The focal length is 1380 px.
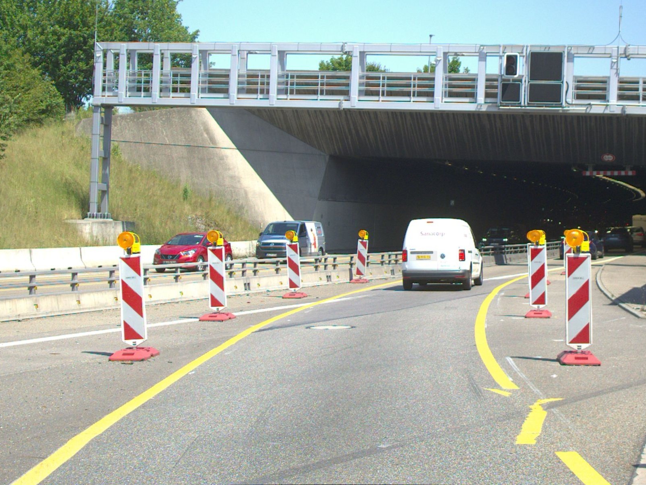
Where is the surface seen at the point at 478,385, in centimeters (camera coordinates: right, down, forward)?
(153, 140, 1362)

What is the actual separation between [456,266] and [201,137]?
4528cm

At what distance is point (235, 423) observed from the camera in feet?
35.7

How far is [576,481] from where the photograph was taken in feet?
27.9

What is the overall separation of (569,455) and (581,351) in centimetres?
849

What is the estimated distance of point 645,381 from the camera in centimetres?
1412

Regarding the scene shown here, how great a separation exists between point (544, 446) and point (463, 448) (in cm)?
63

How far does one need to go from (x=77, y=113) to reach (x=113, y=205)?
1128 cm

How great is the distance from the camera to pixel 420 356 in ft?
54.8

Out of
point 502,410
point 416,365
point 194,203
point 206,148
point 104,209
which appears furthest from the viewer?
point 206,148

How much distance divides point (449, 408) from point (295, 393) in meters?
1.68

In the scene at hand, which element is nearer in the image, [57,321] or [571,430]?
[571,430]

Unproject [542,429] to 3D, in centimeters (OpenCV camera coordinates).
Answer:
(169, 143, 1065)

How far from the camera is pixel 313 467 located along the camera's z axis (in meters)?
8.88

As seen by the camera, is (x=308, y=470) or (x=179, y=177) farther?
(x=179, y=177)

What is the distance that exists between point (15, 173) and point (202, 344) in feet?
149

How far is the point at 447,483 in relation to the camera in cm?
829

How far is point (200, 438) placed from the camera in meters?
10.1

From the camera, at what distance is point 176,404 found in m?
12.1

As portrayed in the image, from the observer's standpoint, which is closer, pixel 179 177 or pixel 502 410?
pixel 502 410

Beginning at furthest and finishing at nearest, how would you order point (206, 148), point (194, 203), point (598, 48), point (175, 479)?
point (206, 148) > point (194, 203) > point (598, 48) > point (175, 479)

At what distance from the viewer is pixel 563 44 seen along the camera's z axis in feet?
187

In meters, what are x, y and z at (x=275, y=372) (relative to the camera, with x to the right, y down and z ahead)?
(-0.51, 1.37, 14.71)
